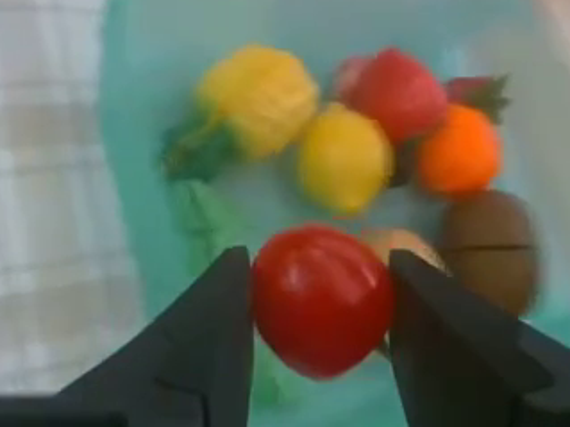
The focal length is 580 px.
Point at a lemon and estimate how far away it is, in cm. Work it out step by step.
Location: (343, 165)
Opposite edges: (322, 204), (366, 116)
Span in the image = sqrt((366 - 322)**2 + (204 - 116)**2) = 98 px
Actual span ~ 4.6 cm
Depth = focal length * actual span / span in the image = 580 * 4.6 / 98 = 27.2 cm
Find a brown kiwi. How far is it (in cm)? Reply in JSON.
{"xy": [486, 243], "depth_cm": 27.0}
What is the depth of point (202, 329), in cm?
7.1
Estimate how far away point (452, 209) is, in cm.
28.7
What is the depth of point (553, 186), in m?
0.349
